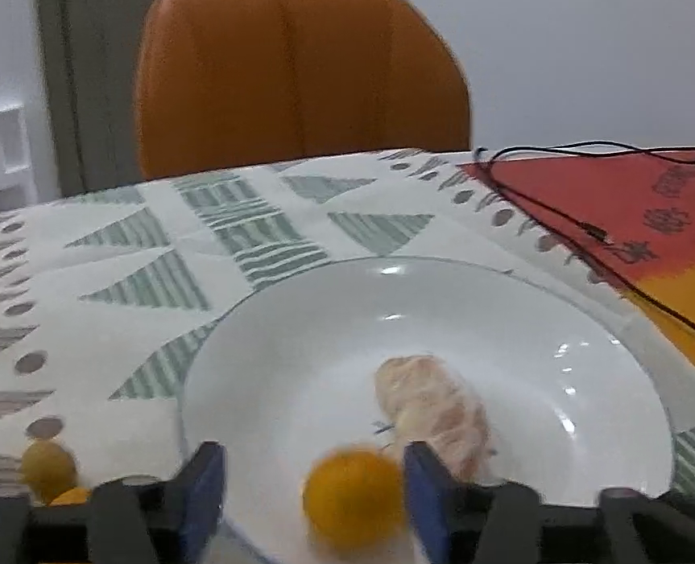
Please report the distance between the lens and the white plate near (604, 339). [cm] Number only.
27.8
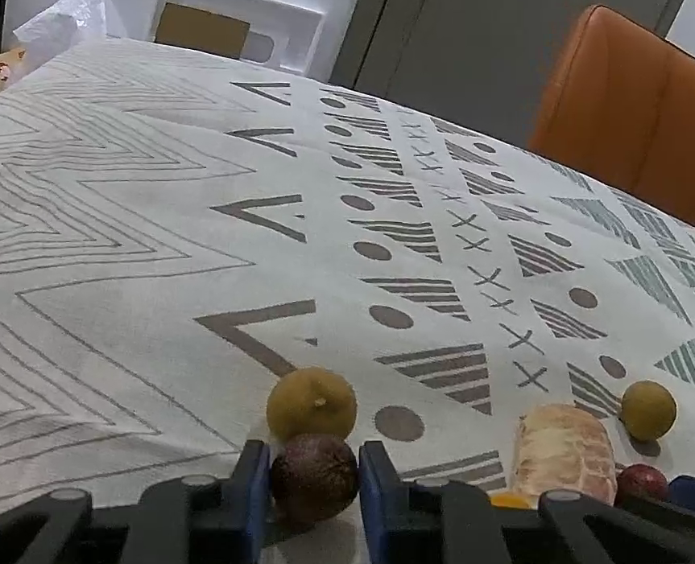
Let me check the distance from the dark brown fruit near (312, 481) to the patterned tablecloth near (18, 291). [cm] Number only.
12.5
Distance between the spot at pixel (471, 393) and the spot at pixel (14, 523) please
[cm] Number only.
17.9
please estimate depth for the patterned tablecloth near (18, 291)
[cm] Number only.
18.6
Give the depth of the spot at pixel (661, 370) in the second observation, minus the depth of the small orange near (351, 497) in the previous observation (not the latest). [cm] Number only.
9.3
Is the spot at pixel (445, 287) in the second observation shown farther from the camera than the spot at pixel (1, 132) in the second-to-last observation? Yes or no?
No.
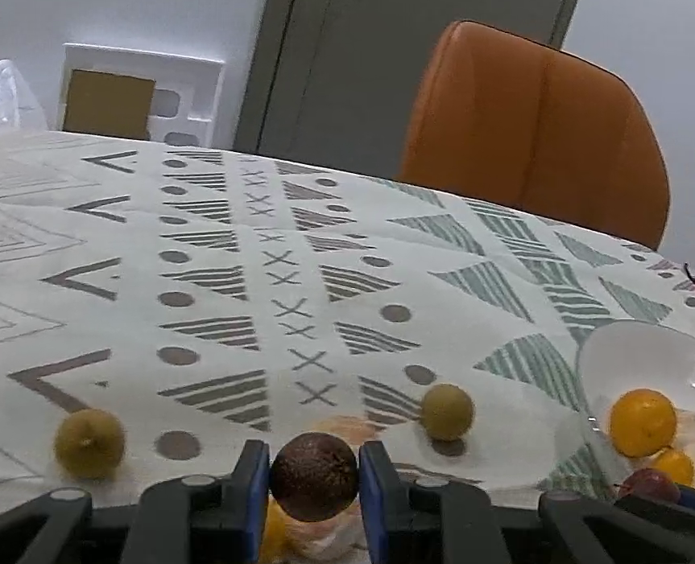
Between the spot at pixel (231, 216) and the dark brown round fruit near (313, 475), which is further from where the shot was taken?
spot at pixel (231, 216)
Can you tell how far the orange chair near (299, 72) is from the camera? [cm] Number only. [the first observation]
79.0
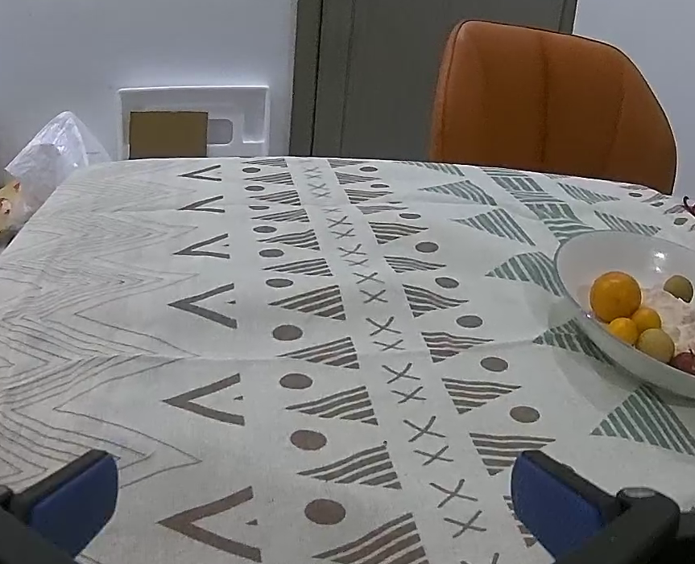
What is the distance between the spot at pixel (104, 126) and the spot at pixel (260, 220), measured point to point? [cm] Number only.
149.1
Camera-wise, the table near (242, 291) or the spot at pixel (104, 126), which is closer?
table near (242, 291)
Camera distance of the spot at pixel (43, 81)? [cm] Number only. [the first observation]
141.5
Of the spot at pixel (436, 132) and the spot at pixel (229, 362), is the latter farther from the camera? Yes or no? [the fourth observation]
No.
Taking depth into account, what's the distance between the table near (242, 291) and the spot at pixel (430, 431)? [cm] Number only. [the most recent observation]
16.2
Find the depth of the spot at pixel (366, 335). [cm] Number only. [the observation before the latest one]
32.8
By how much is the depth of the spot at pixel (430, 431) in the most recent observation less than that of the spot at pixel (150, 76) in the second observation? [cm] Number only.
5.7
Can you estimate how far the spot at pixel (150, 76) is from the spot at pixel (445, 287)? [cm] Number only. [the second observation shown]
24.5
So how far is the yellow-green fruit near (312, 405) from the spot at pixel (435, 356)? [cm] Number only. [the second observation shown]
7.4
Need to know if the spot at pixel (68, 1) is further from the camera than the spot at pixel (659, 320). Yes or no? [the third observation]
Yes.
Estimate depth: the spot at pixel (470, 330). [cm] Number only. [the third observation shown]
35.6
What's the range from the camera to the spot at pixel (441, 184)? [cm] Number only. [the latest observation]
62.1
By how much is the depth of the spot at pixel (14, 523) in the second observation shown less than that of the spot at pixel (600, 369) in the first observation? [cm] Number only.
19.3
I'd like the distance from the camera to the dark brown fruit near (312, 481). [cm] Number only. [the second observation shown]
13.5
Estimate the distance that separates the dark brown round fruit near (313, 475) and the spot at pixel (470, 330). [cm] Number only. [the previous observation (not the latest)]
23.9
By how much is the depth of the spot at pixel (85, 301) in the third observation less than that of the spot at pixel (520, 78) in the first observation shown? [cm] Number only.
86.7
